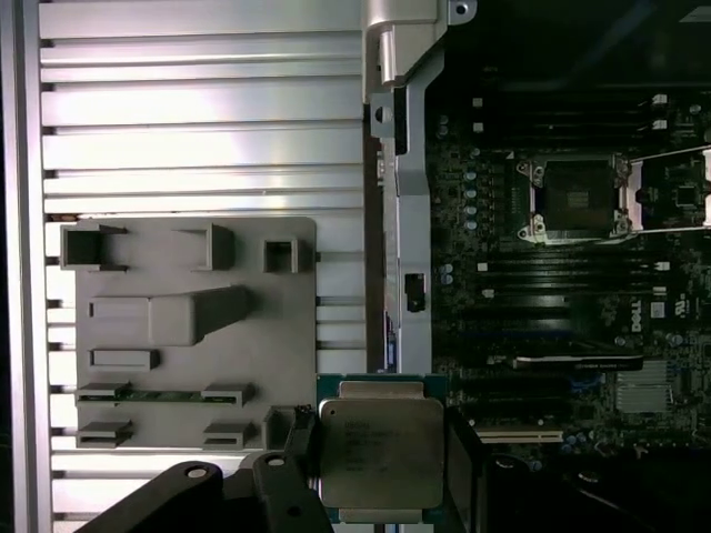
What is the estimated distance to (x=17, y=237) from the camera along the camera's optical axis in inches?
15.81

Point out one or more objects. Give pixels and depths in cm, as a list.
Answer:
- cpu (382, 453): 14.6 cm

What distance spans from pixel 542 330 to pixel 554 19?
23.4cm

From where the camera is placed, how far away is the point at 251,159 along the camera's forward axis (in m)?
0.394

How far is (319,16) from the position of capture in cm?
38.9

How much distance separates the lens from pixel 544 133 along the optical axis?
0.368m

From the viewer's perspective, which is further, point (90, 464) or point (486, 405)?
point (90, 464)

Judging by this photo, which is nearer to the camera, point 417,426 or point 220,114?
point 417,426

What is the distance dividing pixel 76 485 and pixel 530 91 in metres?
0.539

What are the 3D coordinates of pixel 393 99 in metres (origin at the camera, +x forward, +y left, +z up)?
(0.239, -0.022, 0.096)

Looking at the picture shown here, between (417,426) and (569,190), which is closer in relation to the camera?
(417,426)

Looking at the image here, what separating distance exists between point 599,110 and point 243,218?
1.043 feet

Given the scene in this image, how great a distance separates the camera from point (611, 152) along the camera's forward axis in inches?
14.45

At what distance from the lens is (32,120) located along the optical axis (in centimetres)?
40.0

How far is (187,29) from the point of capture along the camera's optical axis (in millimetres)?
394

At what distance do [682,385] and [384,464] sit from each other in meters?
0.353

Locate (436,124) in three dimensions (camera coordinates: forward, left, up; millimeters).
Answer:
(369, -69, 126)

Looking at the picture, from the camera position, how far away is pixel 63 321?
1.330 ft
